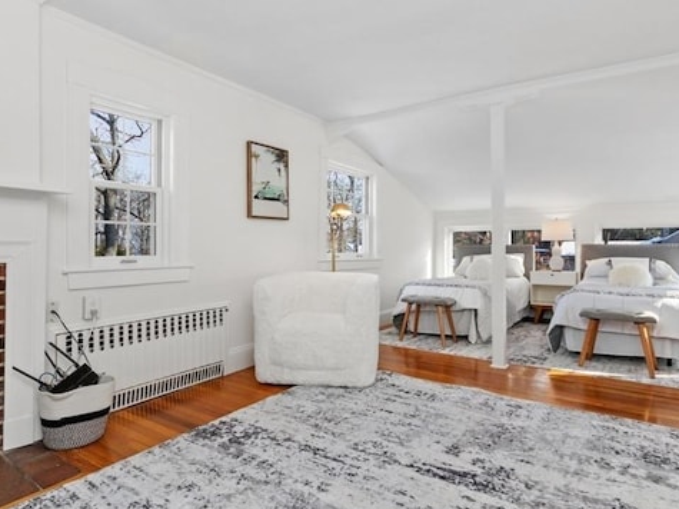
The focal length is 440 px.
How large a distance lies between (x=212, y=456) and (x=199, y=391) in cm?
108

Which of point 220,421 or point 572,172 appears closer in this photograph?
point 220,421

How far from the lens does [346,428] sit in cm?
254

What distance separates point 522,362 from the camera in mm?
3973

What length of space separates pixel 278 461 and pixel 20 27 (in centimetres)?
268

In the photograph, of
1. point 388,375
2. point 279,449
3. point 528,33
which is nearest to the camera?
point 279,449

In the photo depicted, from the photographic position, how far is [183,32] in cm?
277

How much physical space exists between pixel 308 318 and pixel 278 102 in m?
2.09

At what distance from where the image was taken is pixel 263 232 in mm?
3996

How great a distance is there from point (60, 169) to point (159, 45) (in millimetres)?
1090

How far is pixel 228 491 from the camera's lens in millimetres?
1929

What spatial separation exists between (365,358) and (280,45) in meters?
2.28

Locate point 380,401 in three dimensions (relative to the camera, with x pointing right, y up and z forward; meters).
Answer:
(0.28, -0.97, 2.97)

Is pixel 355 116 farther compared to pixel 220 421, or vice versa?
pixel 355 116

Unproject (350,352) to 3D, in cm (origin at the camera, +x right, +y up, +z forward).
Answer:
(8, -70, 319)

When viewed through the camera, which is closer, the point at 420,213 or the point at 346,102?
the point at 346,102

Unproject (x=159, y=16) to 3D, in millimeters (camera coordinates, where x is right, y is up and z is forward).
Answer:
(-1087, 1438, 2575)

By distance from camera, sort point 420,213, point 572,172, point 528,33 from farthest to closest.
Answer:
1. point 420,213
2. point 572,172
3. point 528,33

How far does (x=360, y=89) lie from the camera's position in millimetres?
3767

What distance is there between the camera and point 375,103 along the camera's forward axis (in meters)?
4.14

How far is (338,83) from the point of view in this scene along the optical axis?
3.64 m

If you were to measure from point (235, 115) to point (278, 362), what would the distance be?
208cm

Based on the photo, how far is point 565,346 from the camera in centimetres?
430
